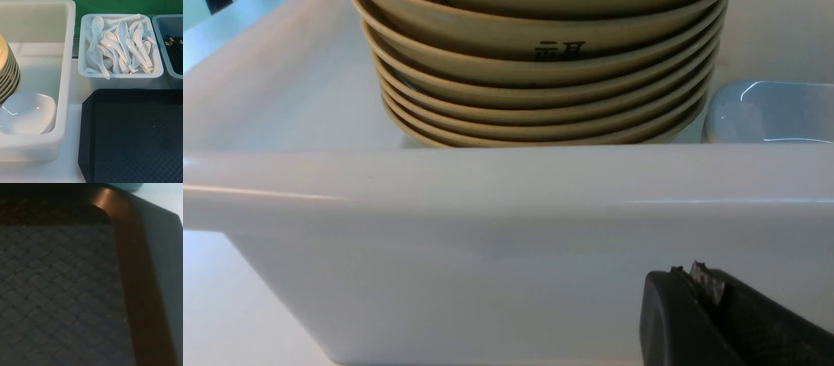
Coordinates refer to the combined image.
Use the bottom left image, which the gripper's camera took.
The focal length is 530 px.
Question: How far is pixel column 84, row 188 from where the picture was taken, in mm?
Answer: Approximately 403mm

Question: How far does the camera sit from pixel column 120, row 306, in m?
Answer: Approximately 0.317m

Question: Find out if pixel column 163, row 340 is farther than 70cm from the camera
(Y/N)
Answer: N

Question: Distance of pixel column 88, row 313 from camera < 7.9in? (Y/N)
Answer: N

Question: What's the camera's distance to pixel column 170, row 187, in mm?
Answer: Approximately 444mm

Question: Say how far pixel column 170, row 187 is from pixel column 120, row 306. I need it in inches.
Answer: Approximately 6.5in

